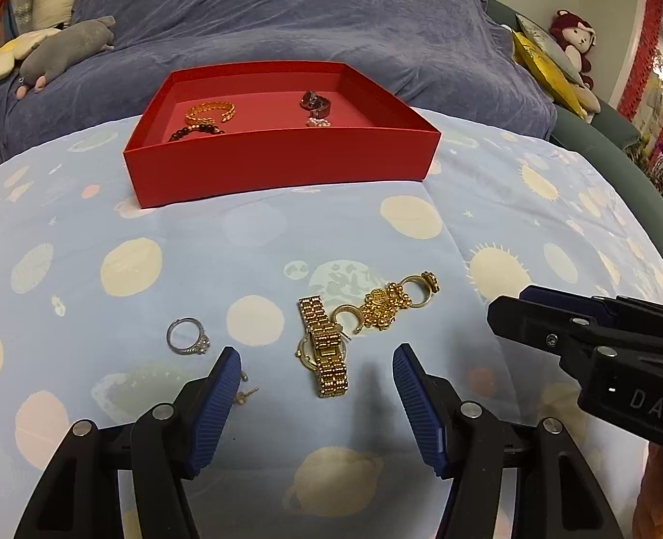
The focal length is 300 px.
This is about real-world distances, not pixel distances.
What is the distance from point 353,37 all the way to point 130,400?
3.528 feet

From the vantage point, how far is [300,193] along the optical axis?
0.707 ft

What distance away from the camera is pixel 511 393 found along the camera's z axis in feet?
0.451

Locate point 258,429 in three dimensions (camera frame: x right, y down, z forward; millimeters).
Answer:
(-31, 69, 113)

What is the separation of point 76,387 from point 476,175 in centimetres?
36.7

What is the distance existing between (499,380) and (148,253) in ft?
0.734

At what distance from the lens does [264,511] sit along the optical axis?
0.090 meters

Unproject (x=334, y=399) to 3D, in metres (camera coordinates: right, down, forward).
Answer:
(0.002, 0.059, 0.127)

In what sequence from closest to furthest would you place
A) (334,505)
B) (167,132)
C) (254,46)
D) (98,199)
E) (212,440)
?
(212,440) → (334,505) → (98,199) → (167,132) → (254,46)

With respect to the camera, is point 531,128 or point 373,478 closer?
point 373,478

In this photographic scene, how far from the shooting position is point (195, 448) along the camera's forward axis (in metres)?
0.062

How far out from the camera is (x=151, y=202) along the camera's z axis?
184 mm

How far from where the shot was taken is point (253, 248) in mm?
177

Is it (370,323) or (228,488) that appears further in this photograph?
(370,323)

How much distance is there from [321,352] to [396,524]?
3.54 inches

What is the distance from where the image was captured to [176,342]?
132 millimetres

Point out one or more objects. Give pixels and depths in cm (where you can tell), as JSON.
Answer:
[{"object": "red tray", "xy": [269, 161], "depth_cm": 19.4}, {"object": "gold bracelet", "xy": [211, 111]}, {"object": "small hoop earring", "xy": [245, 390]}, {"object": "gold watch", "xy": [326, 347], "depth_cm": 13.8}, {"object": "blue-covered sofa", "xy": [293, 17]}, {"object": "gold chain", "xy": [384, 308]}]

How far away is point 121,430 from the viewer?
0.208ft
